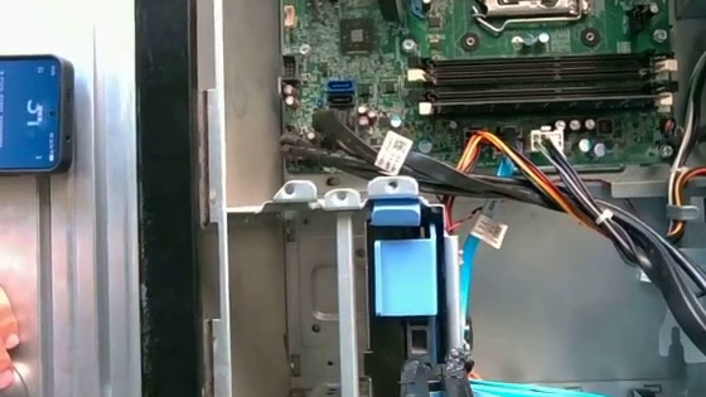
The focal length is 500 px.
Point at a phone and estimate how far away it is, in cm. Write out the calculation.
Location: (32, 114)
Edge pixels: (35, 56), (35, 173)
Size in the image = 173 - 56 = 117 px
True size ~ 7.8 cm
Distance = focal length * true size / size in the image = 500 * 7.8 / 117 = 33.3 cm
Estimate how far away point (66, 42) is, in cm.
33.9
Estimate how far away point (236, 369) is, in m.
0.224
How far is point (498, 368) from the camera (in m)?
0.327
